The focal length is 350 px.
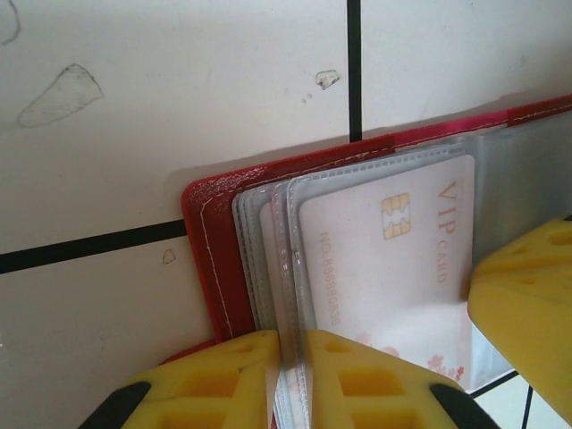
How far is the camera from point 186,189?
0.257 feet

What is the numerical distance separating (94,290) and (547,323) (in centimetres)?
10.6

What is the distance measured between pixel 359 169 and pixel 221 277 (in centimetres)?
4.3

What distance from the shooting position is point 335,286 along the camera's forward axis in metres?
0.093

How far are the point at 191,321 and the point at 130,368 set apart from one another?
0.058ft

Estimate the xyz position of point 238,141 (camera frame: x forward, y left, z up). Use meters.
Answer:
(0.081, 0.011, 0.017)

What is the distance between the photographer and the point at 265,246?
3.33 inches

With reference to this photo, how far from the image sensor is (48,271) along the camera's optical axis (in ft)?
0.235

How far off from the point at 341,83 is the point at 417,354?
0.086m

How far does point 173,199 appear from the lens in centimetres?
7.8

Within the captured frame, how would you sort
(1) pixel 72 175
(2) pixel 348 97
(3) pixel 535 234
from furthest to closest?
(3) pixel 535 234, (2) pixel 348 97, (1) pixel 72 175

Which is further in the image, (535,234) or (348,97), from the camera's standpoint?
(535,234)

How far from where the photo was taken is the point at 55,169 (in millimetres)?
68

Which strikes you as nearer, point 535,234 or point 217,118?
point 217,118

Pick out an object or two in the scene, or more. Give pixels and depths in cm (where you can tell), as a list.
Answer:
- clear sleeves [264,259]
- pale card [384,277]: 9.9 cm

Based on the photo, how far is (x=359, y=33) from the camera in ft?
0.284

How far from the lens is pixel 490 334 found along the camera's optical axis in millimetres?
104

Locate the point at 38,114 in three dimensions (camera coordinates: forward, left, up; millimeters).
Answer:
(64, 45, 19)
